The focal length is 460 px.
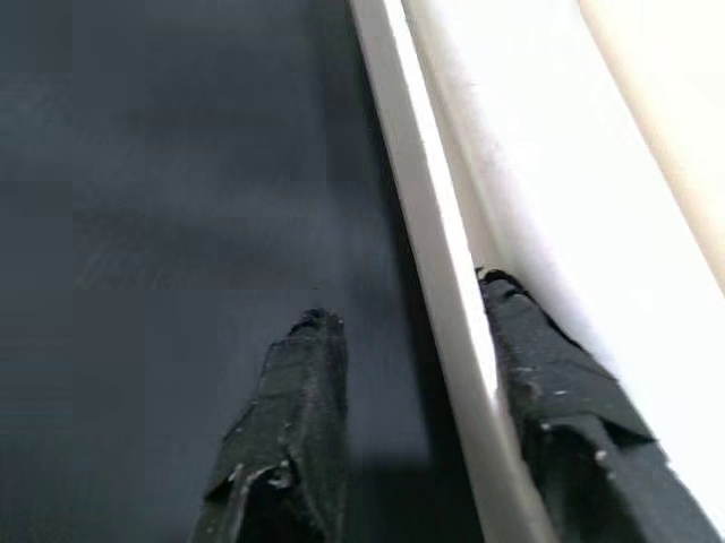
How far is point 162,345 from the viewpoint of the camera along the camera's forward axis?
13.4 centimetres

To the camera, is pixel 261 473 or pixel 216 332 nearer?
pixel 261 473

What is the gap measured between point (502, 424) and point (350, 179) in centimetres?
10.9

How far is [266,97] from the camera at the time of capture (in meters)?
0.176

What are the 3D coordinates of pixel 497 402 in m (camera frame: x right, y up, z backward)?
(0.022, -0.022, -0.076)

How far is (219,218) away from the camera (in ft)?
0.501

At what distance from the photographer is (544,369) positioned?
67mm

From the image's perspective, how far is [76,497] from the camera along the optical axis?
0.114m

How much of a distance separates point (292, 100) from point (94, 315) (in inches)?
4.07

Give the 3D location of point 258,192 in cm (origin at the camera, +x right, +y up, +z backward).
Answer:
(-3.6, 2.6, -15.9)

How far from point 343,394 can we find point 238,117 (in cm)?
12.3

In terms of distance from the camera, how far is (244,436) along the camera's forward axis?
6.7 cm

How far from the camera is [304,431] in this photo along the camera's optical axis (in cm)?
6.5

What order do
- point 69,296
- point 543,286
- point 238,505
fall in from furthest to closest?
point 69,296, point 543,286, point 238,505

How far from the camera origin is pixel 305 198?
0.160m

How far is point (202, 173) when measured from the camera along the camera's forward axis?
0.158m

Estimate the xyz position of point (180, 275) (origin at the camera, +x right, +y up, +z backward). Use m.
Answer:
(-0.057, -0.003, -0.143)

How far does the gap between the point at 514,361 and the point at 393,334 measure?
7.0cm

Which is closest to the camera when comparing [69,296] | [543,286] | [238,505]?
[238,505]

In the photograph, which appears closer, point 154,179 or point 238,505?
point 238,505

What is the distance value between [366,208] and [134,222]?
3.00 inches

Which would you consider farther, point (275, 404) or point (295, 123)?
point (295, 123)

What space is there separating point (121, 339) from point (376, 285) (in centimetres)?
7.7
